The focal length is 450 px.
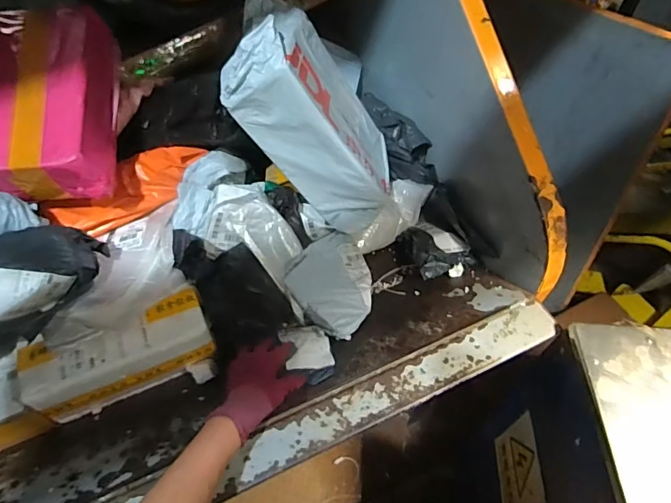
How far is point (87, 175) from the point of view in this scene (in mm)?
641

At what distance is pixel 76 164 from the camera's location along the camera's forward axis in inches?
24.50

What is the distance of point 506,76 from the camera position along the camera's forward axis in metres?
0.640

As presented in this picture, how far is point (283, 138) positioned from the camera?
2.298 ft

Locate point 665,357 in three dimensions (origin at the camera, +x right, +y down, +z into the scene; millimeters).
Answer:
(456, 147, 634)

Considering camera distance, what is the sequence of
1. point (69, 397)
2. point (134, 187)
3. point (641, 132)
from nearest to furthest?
1. point (69, 397)
2. point (134, 187)
3. point (641, 132)

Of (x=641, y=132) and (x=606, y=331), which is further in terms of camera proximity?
(x=641, y=132)

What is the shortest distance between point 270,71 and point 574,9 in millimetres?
1028

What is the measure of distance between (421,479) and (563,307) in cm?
81.1

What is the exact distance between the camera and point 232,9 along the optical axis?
2.787 ft

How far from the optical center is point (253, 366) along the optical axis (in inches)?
23.94

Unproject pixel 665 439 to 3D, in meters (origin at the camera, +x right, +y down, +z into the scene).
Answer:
(0.412, 0.235, 0.571)

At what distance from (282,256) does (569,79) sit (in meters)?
1.057

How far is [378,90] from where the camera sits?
37.73 inches

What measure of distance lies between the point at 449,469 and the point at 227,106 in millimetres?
1124

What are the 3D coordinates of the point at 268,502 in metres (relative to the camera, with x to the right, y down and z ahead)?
(-0.188, 0.705, 1.261)

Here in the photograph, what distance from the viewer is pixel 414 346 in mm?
681

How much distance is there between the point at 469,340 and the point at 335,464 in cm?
82.8

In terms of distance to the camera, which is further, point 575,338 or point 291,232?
point 291,232

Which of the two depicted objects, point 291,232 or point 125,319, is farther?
point 291,232

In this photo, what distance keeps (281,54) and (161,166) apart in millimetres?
296

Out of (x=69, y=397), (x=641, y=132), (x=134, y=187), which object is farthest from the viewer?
(x=641, y=132)

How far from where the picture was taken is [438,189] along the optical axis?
2.756ft
